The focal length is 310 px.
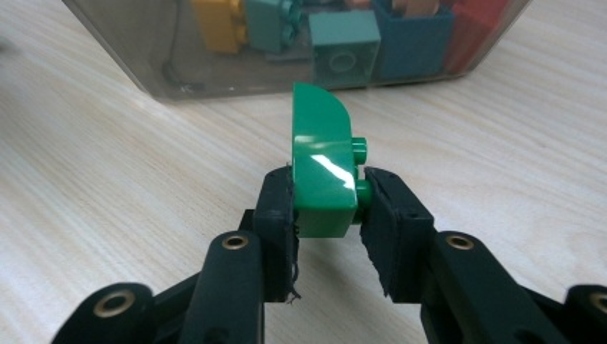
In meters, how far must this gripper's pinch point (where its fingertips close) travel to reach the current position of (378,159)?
0.050

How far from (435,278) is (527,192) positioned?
0.107 metres

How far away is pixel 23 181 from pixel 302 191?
148 mm

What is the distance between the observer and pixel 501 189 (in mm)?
144

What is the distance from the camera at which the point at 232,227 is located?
13.7 cm

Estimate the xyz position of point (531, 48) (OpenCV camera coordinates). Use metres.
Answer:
(0.139, -0.075, 0.188)

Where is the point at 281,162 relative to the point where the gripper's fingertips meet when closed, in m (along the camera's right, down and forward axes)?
(-0.019, -0.011, 0.040)

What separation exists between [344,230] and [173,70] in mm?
112

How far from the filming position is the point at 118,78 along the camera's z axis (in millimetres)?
180

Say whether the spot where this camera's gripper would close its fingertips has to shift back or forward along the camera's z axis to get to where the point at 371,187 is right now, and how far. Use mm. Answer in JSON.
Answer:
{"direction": "back", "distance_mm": 19}

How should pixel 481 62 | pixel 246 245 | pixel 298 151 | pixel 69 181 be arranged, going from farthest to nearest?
pixel 481 62 → pixel 69 181 → pixel 298 151 → pixel 246 245

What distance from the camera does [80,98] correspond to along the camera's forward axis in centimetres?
17.4

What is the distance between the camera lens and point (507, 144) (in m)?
0.156

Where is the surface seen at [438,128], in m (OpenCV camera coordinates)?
(0.070, -0.022, 0.160)

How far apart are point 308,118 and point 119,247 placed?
0.330 feet

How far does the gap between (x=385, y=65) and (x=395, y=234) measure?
111 millimetres

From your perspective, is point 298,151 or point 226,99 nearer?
point 298,151

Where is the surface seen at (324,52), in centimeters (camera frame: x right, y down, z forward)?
(1.0, -5.6, 14.6)

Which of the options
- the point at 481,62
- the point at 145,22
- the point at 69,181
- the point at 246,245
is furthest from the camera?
the point at 481,62

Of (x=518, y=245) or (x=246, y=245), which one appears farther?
(x=518, y=245)

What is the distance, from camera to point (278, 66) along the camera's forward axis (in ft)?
0.500

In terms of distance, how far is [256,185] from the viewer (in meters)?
0.146

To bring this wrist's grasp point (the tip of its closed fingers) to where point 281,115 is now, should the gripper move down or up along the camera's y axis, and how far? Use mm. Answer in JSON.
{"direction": "up", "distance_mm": 36}

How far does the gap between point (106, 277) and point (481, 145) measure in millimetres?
182

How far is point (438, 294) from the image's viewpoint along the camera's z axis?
68 mm

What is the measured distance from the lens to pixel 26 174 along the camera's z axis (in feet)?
0.496

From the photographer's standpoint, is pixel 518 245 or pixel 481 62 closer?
pixel 518 245
